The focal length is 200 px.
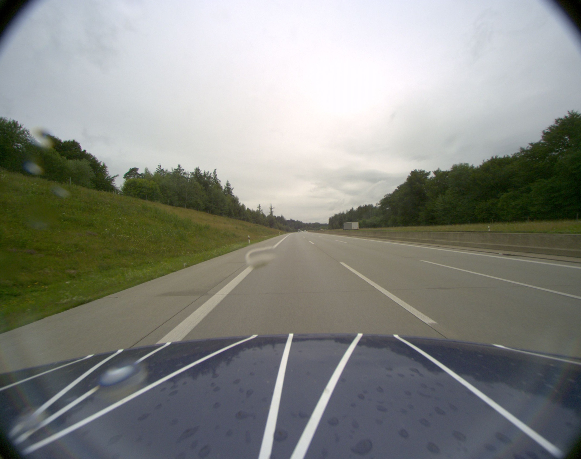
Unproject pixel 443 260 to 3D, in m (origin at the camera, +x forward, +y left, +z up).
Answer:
(9.52, -7.10, -1.33)

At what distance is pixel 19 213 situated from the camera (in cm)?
1111

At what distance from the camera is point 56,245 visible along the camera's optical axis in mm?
9771

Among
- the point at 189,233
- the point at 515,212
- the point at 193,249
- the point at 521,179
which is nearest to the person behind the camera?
the point at 193,249

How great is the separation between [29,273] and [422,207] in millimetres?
87242

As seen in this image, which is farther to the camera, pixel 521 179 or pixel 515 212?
pixel 521 179

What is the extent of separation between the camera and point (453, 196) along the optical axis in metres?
57.5

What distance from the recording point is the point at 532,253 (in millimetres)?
9611

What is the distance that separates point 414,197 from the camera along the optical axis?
78.9 m

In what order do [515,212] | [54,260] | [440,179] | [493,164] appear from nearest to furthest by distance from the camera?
1. [54,260]
2. [515,212]
3. [493,164]
4. [440,179]

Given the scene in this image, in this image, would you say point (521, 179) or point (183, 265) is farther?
point (521, 179)

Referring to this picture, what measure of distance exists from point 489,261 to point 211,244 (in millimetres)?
21446

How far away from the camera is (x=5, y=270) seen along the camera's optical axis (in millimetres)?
6959

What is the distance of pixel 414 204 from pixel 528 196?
128 ft

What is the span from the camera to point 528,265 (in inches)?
310

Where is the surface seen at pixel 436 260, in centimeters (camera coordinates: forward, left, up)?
(950, -676, -135)

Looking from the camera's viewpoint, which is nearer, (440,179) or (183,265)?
(183,265)

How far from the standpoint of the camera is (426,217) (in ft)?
229

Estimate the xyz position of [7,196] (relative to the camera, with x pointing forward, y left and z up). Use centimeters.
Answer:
(1298, 1808, 225)

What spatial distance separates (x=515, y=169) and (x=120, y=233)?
70.0 meters

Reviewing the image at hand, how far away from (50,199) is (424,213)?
8624 centimetres

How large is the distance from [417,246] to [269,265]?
12516mm

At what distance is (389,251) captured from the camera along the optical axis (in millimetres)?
13490
